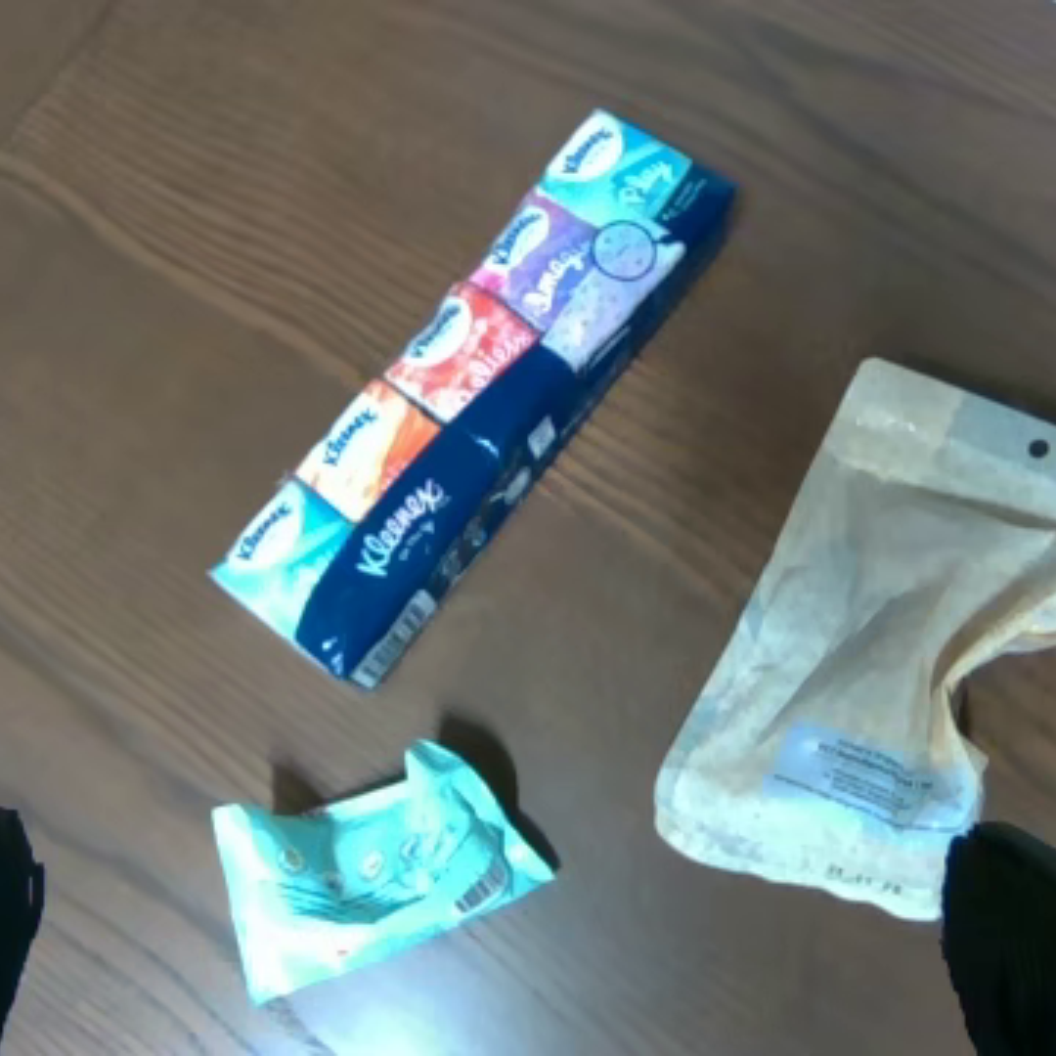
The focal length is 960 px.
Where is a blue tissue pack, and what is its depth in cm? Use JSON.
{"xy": [438, 450], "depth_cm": 38.3}
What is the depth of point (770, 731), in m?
0.377
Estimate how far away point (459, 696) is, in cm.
41.8
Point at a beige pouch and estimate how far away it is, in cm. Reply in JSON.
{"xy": [987, 541], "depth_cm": 37.3}
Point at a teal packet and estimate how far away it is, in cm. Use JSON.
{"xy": [359, 875], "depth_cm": 37.8}
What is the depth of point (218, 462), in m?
0.457
